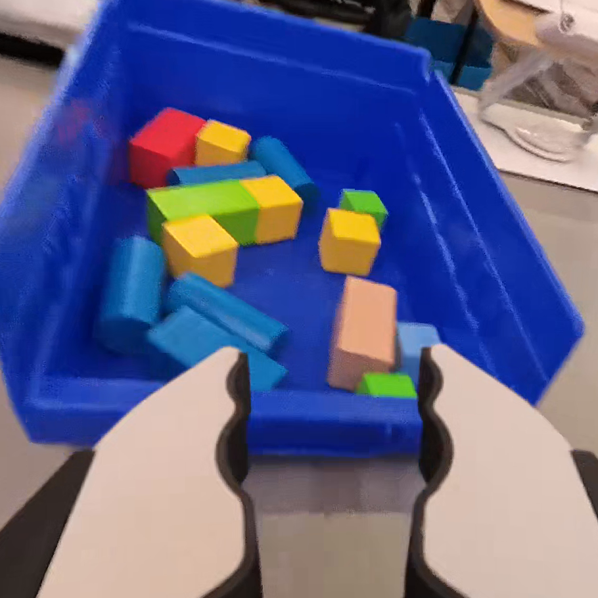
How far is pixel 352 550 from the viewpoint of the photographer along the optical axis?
0.217 metres

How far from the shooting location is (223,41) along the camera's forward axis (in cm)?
39.8

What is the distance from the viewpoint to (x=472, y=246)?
29.0 cm

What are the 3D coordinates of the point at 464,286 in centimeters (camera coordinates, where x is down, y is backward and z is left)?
(-0.2, -29.1, -9.3)

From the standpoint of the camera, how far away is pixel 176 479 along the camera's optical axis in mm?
83

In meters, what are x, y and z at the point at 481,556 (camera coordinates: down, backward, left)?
(0.036, -0.066, -0.025)

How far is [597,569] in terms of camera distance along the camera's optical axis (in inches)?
2.45

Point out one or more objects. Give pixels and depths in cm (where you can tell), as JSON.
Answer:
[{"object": "crowded blocks", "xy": [229, 231]}, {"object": "blue bin", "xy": [495, 238], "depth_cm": 27.3}]

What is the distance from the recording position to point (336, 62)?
1.344 ft

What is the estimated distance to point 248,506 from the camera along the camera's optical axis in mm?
77

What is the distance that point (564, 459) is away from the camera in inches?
3.26
